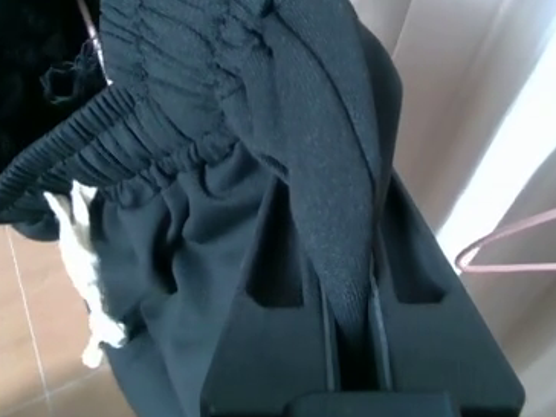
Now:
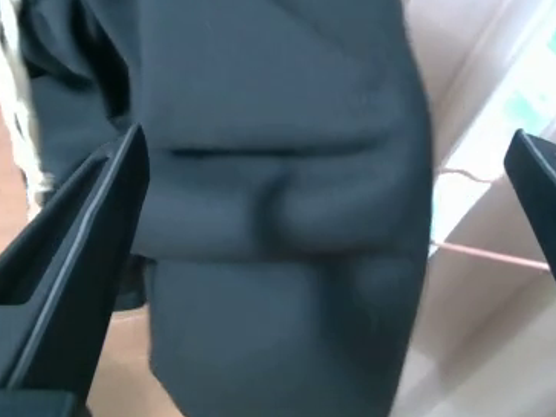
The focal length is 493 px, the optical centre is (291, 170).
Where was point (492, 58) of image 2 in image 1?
[529, 12]
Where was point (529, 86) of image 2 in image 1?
out of view
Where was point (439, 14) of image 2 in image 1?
out of view
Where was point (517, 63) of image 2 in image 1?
out of view
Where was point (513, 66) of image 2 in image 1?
out of view
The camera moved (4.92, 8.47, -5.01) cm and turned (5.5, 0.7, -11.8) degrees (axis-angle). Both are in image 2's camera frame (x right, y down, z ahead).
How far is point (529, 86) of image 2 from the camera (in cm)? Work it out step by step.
Match in image 1: out of view, so can't triangulate
Depth by eye ≈ 69.5 cm
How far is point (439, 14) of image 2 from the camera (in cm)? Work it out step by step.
Match in image 1: out of view, so can't triangulate
Depth by eye ≈ 85.0 cm
